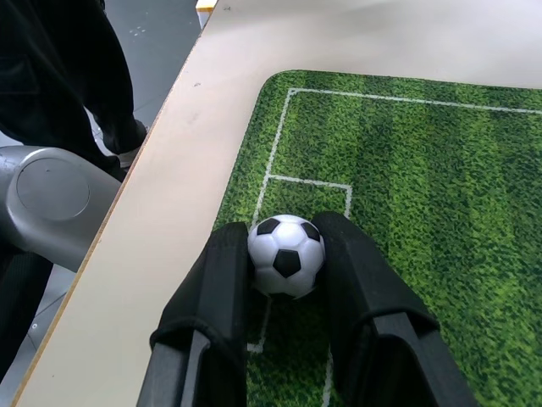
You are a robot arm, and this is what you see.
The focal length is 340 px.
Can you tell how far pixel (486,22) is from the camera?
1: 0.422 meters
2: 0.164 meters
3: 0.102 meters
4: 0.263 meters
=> 2
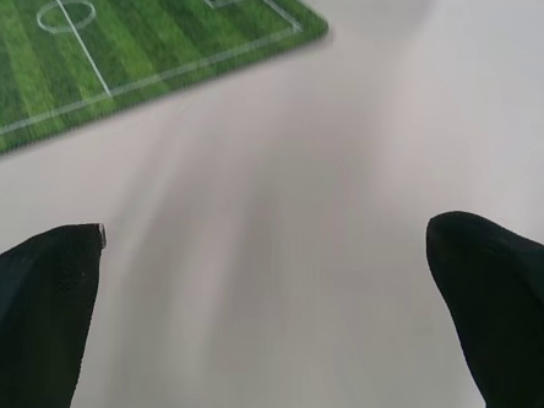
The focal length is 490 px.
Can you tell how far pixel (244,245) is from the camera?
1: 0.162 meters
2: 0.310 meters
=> 1
